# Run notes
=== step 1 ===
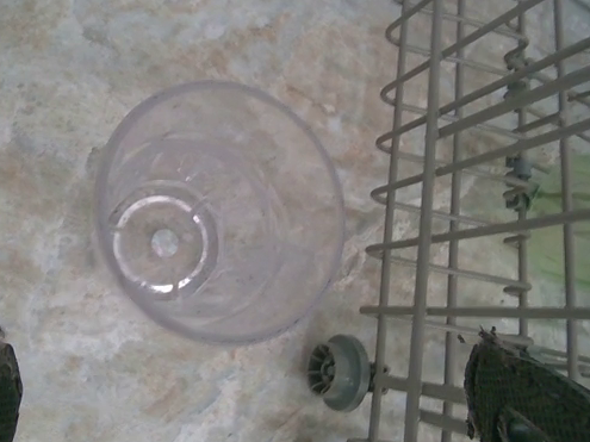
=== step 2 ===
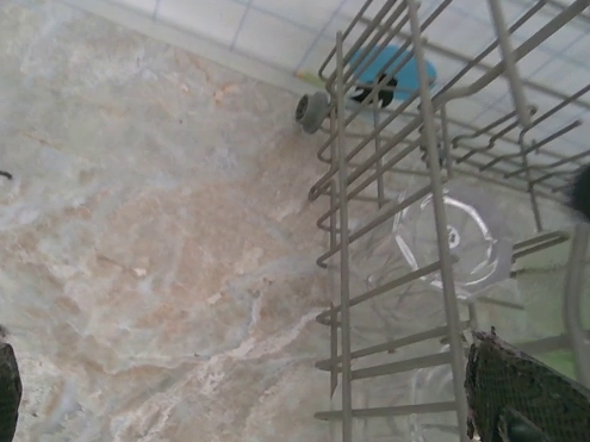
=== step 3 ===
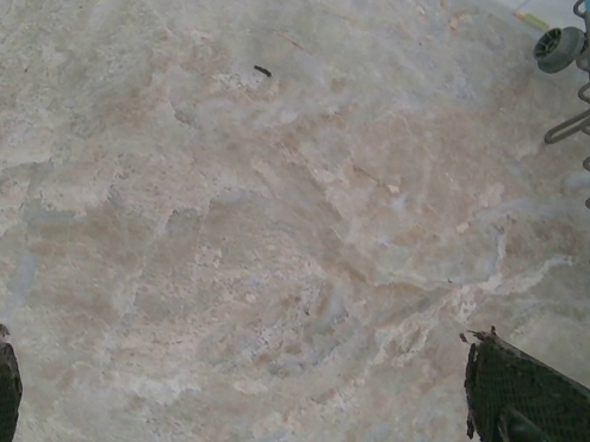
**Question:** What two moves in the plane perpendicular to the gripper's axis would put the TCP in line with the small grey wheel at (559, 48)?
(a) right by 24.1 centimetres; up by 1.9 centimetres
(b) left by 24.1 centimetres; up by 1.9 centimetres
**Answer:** (a)

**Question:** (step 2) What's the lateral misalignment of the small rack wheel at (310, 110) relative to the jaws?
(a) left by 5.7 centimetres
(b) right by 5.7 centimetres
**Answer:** (b)

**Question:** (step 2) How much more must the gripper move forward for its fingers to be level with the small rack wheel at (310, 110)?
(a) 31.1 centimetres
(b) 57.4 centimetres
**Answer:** (a)

